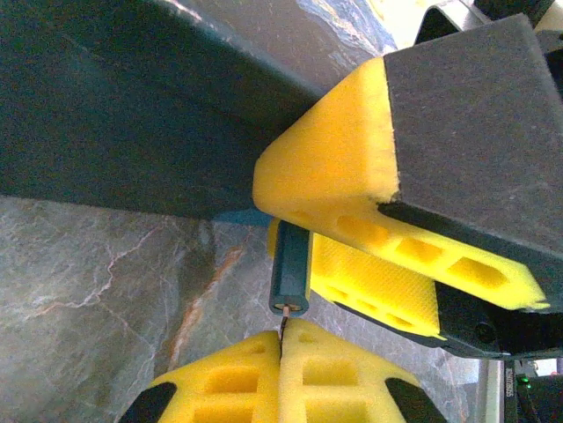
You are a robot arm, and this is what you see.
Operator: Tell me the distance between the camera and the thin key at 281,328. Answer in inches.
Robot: 3.5 inches
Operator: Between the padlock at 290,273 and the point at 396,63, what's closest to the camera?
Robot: the point at 396,63
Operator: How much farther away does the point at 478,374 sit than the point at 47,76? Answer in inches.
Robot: 9.2 inches
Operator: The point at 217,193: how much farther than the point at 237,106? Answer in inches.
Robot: 1.7 inches
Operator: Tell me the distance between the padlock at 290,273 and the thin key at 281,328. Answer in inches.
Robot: 0.6 inches
